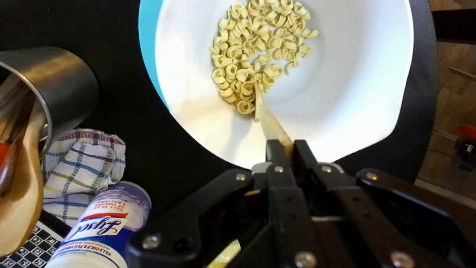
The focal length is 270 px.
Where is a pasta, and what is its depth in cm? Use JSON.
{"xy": [243, 75], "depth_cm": 41.7}
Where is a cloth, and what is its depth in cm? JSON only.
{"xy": [83, 164], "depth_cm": 49.7}
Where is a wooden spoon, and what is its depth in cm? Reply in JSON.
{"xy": [20, 204], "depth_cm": 29.3}
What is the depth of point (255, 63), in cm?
42.5
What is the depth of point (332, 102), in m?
0.390
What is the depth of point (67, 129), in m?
0.389
